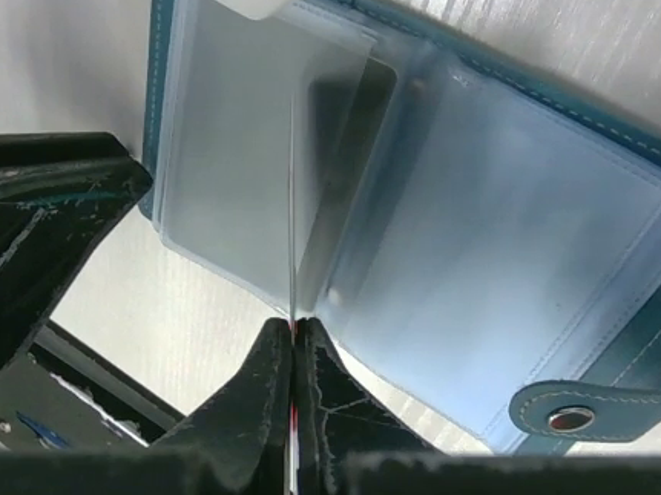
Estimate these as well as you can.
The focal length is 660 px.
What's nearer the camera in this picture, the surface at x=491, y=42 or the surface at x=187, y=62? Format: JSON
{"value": "surface at x=491, y=42"}
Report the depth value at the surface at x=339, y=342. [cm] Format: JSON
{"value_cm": 21.7}
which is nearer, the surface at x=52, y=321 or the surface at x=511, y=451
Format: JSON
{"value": "surface at x=511, y=451"}
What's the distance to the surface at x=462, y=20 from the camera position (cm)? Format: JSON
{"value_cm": 14.9}
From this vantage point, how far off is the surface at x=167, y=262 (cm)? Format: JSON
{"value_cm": 25.0}
